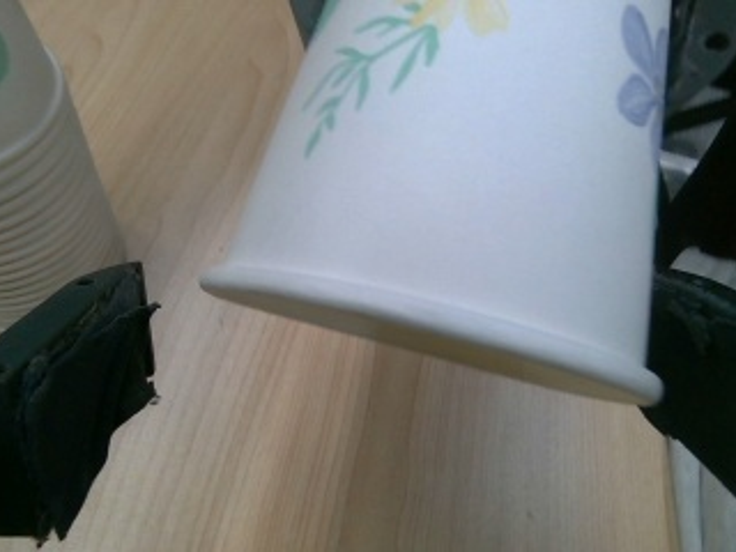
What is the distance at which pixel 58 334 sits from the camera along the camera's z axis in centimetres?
6.4

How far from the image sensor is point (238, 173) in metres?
0.263

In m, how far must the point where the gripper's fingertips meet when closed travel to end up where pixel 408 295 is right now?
0.063

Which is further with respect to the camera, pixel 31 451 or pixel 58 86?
pixel 58 86

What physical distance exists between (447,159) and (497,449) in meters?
0.187

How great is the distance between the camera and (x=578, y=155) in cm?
5.7

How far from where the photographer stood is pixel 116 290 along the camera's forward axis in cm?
7.9

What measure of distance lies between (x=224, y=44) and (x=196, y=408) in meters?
0.237

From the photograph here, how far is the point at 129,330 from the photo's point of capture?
0.261ft

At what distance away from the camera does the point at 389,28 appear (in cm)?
6.1

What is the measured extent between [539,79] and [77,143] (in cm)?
15.8

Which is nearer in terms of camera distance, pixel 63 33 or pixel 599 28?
pixel 599 28

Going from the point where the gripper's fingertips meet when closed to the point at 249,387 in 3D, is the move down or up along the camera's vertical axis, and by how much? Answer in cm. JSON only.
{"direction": "down", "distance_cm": 4.0}

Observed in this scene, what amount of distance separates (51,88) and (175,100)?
0.149m

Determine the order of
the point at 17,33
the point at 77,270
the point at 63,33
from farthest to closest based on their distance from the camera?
the point at 63,33
the point at 77,270
the point at 17,33

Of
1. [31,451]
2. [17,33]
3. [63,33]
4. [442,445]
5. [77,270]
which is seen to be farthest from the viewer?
[63,33]

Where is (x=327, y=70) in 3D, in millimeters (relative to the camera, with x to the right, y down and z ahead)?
(-5, -27, 64)

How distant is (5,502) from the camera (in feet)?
0.193

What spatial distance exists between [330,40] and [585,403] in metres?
0.216

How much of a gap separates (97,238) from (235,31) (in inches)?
7.96

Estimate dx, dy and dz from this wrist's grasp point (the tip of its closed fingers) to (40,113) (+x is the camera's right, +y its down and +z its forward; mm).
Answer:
(-97, -54, 24)

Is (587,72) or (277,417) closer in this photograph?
(587,72)

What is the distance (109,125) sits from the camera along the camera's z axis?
0.263 meters

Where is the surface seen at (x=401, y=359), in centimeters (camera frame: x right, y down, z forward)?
(1.5, 3.8, 22.6)

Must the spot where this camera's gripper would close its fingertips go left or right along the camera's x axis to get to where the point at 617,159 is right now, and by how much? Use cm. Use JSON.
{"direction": "right", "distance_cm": 2.7}

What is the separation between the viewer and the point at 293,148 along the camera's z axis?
0.206 feet

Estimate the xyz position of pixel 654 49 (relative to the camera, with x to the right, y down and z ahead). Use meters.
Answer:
(0.037, -0.029, 0.067)
